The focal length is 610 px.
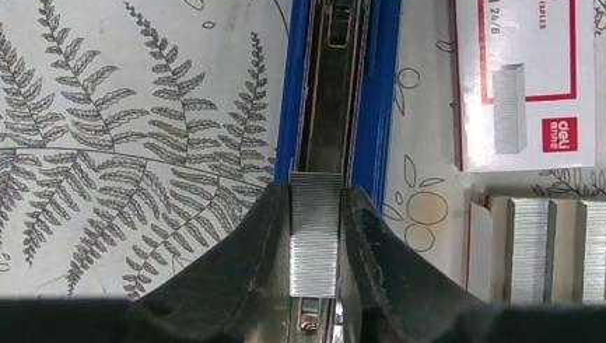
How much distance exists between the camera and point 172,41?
0.637ft

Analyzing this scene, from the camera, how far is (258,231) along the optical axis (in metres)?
0.111

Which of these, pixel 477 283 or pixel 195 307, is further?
pixel 477 283

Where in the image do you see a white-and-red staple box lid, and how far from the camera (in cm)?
(522, 49), 16.8 cm

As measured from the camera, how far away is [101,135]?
204 mm

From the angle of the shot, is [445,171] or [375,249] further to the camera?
[445,171]

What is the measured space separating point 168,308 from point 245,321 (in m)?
0.012

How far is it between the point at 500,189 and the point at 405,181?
3.0 centimetres

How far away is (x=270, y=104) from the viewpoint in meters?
0.193

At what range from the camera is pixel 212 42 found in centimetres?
19.2

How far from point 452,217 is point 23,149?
0.478 feet

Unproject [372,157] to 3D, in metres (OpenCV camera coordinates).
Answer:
(0.020, -0.004, 0.173)

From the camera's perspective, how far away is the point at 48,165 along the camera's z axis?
20.8 centimetres

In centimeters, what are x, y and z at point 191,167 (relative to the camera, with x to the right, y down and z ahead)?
(-3.7, -0.2, 20.1)

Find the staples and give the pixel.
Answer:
[315,234]

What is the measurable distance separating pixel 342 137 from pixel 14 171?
121 mm

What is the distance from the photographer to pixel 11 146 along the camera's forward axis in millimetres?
209

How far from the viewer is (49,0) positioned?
0.647 ft

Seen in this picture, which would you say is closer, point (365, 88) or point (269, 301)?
point (269, 301)
